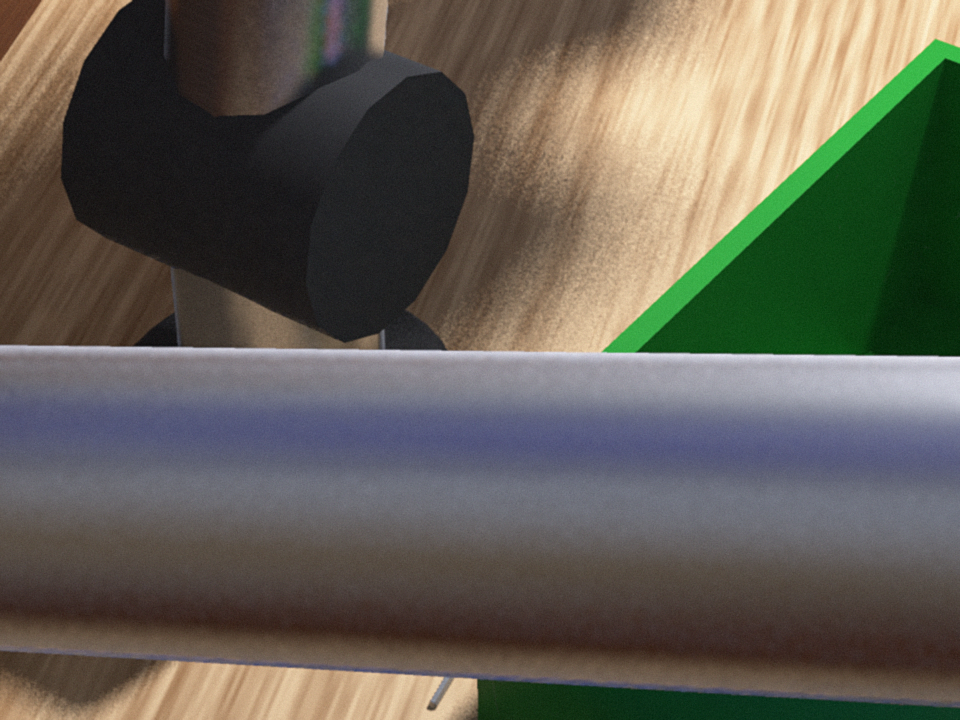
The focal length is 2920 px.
Guess how far pixel [883, 240] is from the lens. -> approx. 112.2cm
the camera and pixel [891, 535] more than 20cm apart? (Y/N) -> Y
how far apart pixel [345, 675] and pixel [203, 672] -> approx. 5.0cm
Work out whether pixel [439, 88] or pixel [908, 331] is the more distant one. -> pixel [908, 331]
how far away is pixel [133, 517] from the camera in this shot -> approx. 51.1cm
Is pixel [345, 675] out past 60cm from the camera? (Y/N) -> Y
